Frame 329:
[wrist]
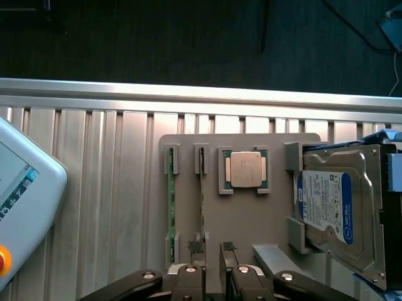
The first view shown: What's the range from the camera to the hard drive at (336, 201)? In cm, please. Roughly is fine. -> ~22 centimetres
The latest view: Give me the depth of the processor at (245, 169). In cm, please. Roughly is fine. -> ~30 centimetres
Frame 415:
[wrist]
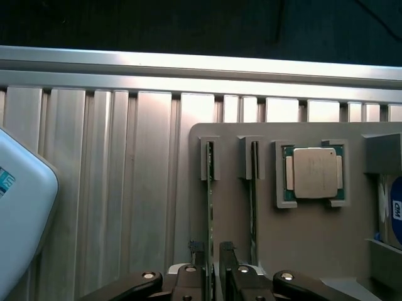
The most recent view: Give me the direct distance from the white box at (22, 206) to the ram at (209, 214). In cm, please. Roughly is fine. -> ~14 centimetres
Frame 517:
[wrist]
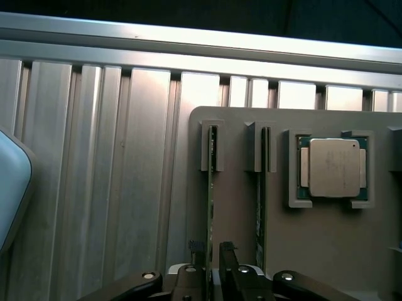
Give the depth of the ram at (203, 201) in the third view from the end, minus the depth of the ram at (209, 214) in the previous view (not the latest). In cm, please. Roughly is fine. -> 10 centimetres
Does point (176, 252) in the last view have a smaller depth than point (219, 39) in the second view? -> yes
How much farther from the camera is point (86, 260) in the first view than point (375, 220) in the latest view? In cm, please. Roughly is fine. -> 12 centimetres
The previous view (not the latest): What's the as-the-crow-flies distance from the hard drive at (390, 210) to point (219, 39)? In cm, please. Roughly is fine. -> ~105 centimetres
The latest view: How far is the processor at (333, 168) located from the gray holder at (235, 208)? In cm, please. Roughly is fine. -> ~8 centimetres
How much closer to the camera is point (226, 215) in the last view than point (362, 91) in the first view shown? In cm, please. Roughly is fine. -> 103 centimetres
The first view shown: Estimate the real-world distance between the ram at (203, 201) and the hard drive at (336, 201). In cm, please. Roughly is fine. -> ~14 centimetres
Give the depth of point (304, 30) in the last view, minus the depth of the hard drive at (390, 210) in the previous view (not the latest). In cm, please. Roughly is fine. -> 88 centimetres
